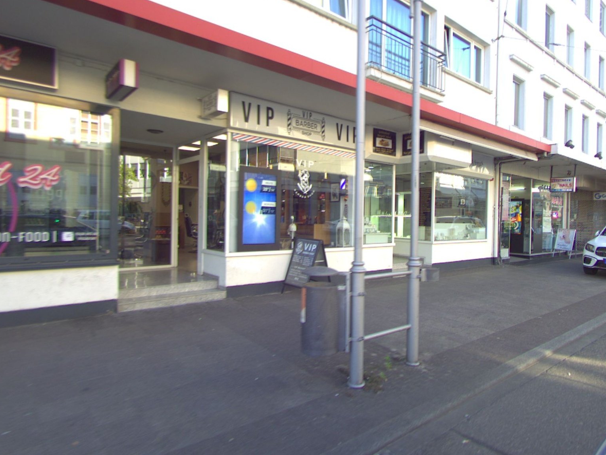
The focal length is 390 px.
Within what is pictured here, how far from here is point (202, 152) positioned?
7.35m

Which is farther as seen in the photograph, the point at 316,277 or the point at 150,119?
the point at 316,277

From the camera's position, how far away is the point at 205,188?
7.32 meters

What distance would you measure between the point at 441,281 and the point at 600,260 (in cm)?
530

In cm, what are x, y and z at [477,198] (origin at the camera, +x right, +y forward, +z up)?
(565, 1246, 89)

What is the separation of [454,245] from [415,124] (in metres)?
7.83

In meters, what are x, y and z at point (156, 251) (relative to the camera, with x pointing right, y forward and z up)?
(-3.34, 9.22, -0.53)

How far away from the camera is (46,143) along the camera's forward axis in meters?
5.17

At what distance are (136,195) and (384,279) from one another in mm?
8734

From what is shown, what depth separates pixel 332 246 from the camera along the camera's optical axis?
26.6 ft

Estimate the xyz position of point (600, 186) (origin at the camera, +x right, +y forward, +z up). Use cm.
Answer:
(1323, 1691, 175)

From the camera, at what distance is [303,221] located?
423 inches

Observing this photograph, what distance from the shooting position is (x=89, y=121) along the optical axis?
6032 mm

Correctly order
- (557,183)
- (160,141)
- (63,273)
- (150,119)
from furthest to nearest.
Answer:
(557,183), (160,141), (150,119), (63,273)

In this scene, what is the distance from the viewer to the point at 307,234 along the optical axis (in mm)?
8990

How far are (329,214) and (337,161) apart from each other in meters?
1.18

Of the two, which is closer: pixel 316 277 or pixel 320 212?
pixel 316 277

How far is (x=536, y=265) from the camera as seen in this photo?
1252 cm

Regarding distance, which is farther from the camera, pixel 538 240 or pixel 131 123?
pixel 538 240

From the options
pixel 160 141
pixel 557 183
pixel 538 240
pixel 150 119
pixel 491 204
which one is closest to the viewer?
pixel 150 119

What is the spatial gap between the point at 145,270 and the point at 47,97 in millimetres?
3629

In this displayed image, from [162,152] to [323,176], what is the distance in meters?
7.15

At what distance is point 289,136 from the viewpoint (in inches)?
289
